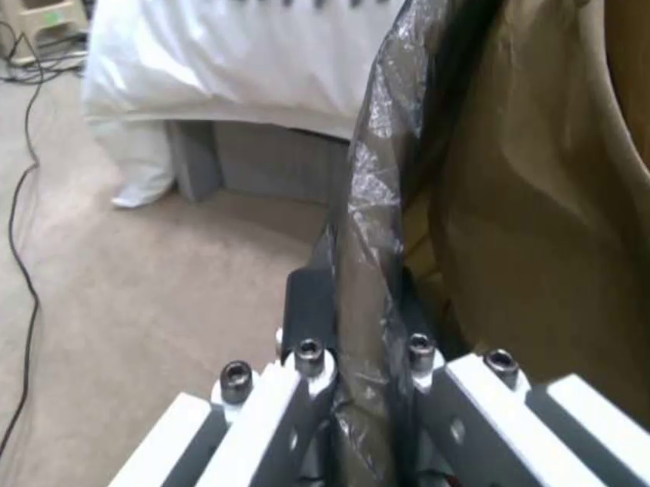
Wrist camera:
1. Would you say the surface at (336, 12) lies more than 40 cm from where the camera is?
yes
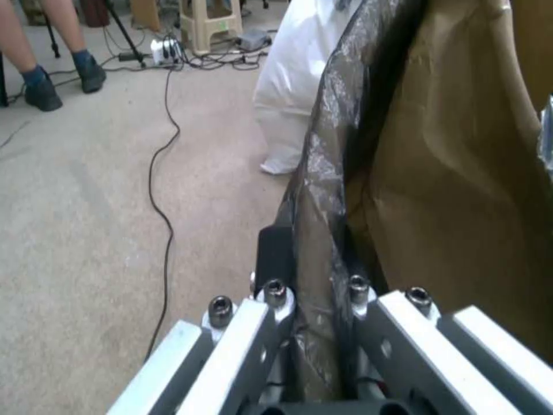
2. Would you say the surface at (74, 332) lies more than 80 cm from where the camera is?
no
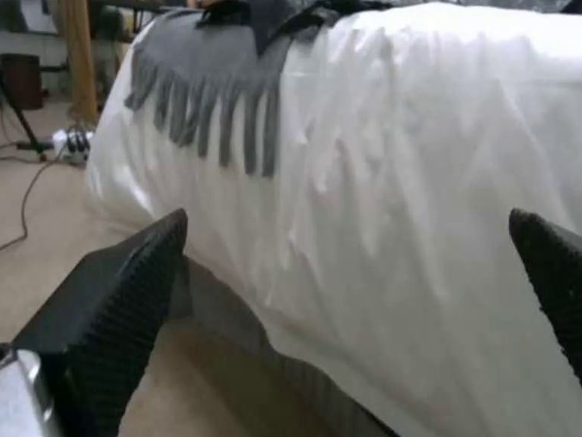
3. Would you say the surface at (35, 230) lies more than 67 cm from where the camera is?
yes
